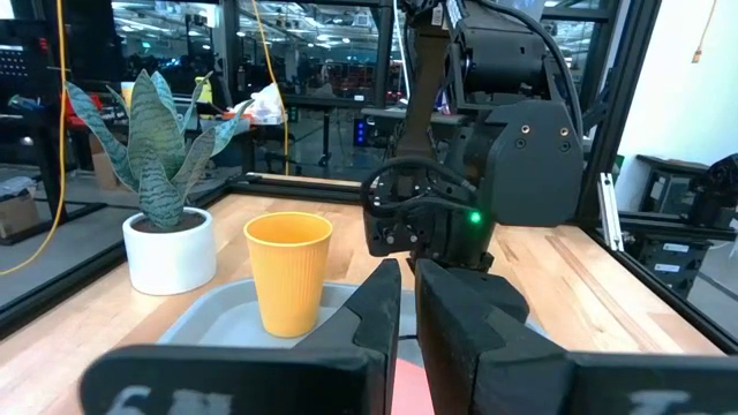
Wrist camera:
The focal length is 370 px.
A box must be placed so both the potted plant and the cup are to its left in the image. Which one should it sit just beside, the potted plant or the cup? The cup
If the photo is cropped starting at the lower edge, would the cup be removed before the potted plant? Yes
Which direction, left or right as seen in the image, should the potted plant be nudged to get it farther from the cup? Left
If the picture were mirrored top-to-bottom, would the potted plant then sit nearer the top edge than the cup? No
